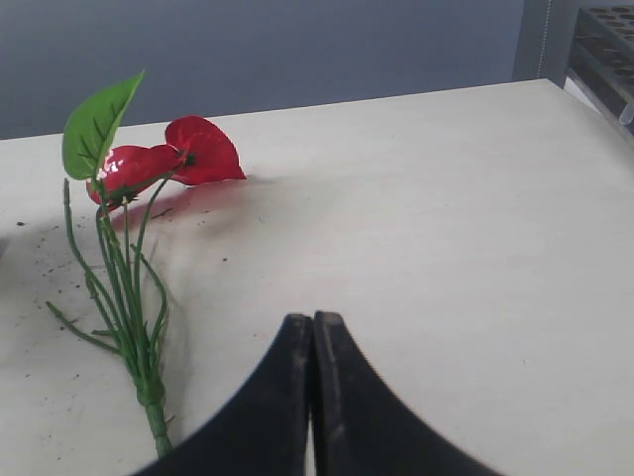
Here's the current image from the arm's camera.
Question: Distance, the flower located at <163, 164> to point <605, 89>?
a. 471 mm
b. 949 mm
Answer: a. 471 mm

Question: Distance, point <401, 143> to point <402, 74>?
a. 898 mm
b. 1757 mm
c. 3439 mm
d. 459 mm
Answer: d. 459 mm

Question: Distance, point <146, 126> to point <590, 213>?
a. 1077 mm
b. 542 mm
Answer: b. 542 mm

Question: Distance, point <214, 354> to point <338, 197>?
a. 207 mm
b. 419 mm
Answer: a. 207 mm

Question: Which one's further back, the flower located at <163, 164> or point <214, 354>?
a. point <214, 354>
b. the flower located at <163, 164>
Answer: b. the flower located at <163, 164>

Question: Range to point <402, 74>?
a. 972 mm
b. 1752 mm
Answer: a. 972 mm

